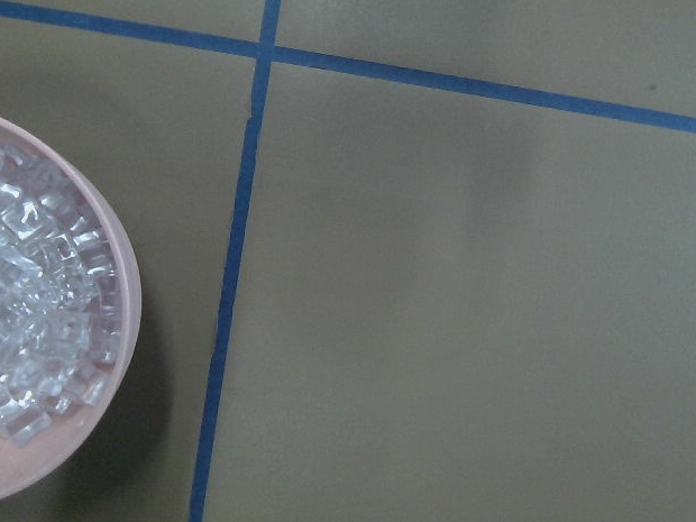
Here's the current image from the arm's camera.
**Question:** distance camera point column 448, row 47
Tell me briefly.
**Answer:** Looking through the camera, point column 448, row 47 is about 34.5 centimetres away.

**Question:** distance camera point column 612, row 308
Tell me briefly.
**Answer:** Looking through the camera, point column 612, row 308 is about 35.9 centimetres away.

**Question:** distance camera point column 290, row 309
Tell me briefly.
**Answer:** Looking through the camera, point column 290, row 309 is about 35.2 centimetres away.

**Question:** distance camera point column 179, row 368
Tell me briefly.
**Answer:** Looking through the camera, point column 179, row 368 is about 35.1 centimetres away.

